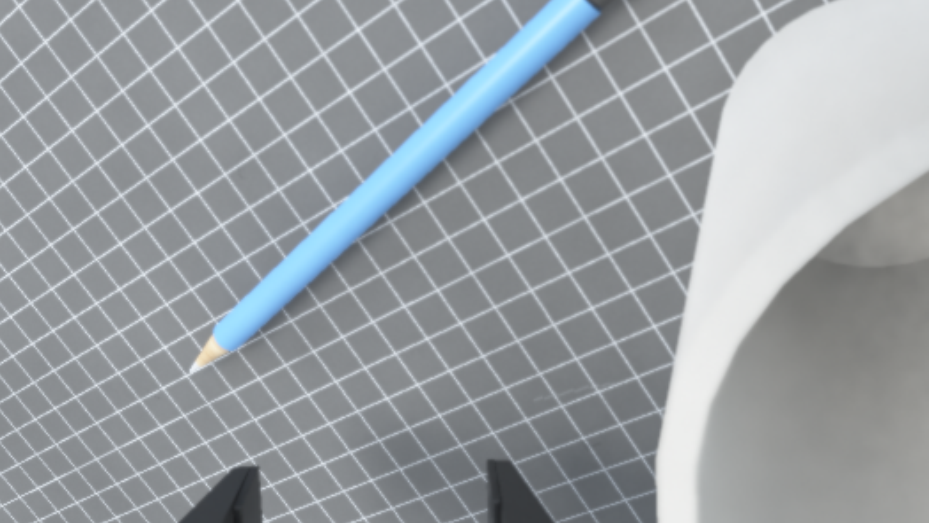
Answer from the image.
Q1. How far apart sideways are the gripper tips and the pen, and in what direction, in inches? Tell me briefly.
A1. 0.5 inches to the right, approximately.

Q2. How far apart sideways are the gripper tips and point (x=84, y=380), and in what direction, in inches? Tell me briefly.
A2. 3.2 inches to the left, approximately.

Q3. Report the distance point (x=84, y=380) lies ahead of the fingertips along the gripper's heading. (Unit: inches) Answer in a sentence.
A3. That'd be 2.0 inches.

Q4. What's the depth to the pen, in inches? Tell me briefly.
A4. About 5.9 inches from the camera.

